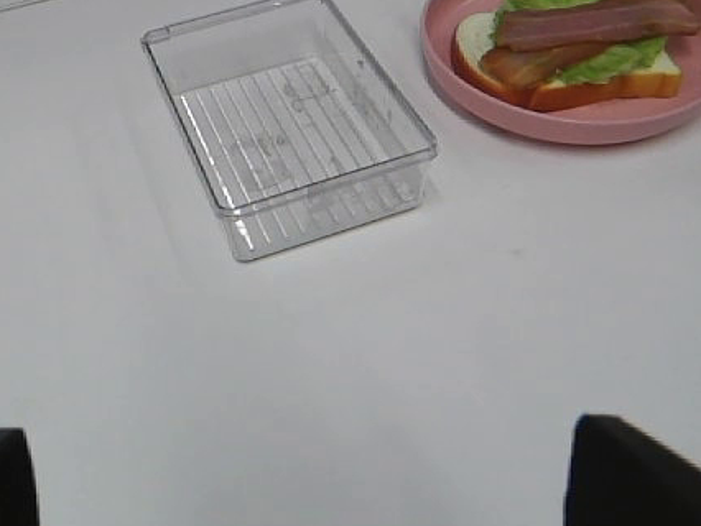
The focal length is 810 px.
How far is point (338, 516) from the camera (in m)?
0.372
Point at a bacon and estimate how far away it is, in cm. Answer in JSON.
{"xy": [622, 17], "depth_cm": 54.8}
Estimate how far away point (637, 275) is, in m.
0.453
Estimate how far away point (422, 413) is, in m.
0.404
